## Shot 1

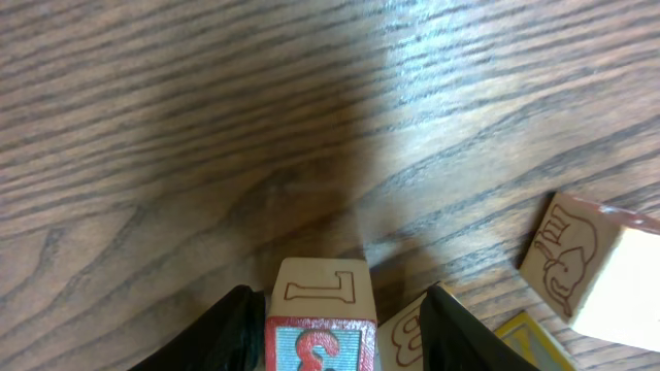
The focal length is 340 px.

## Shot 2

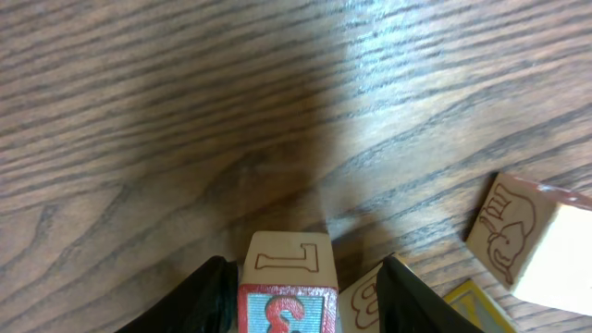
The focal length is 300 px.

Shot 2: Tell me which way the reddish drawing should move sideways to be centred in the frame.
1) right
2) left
2
